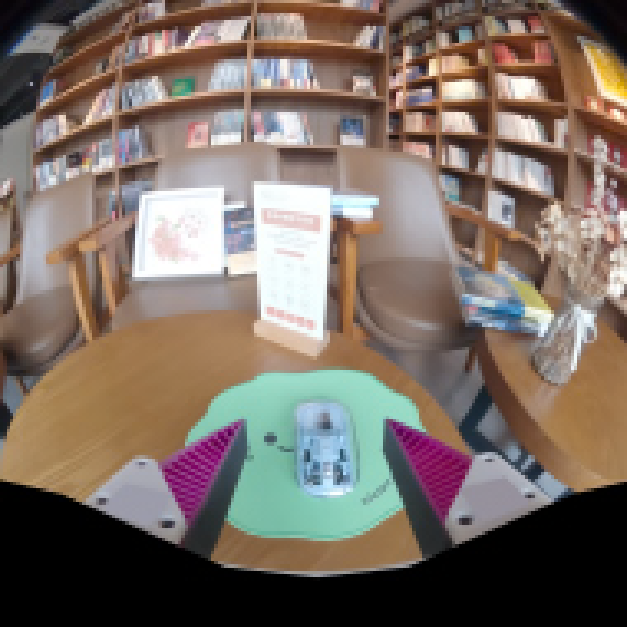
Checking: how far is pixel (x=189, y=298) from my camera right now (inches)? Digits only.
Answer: 27.8
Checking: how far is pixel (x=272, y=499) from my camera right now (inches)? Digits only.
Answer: 8.5
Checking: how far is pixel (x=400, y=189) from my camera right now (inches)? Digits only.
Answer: 38.9
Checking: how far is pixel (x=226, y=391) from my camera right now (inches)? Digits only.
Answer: 12.9
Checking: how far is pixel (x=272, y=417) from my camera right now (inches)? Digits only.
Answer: 11.7
